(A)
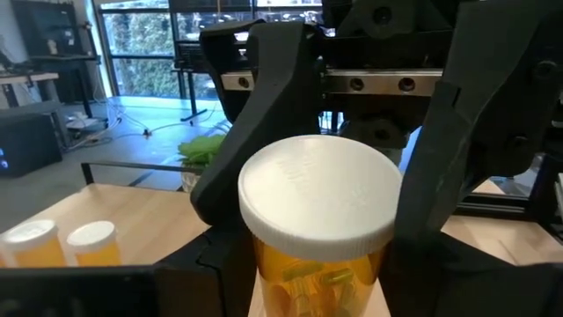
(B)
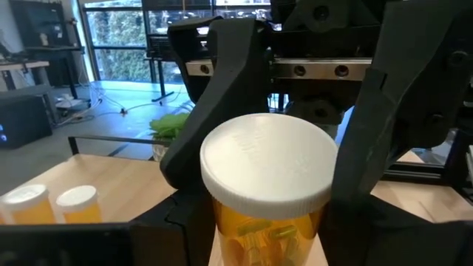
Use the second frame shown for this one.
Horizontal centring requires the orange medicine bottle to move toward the right.
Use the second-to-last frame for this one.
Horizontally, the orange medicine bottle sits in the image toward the left.
